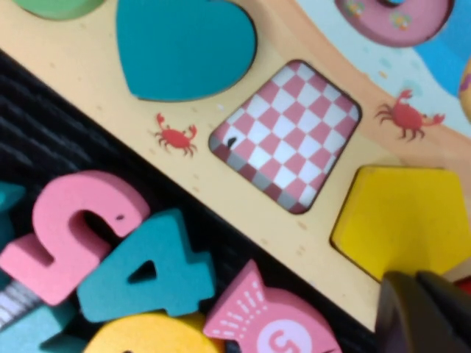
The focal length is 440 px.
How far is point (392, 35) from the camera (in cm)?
11.8
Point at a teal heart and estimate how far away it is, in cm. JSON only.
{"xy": [180, 44], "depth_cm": 11.5}
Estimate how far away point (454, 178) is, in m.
0.118
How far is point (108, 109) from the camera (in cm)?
12.3
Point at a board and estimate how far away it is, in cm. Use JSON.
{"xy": [88, 95], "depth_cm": 12.3}
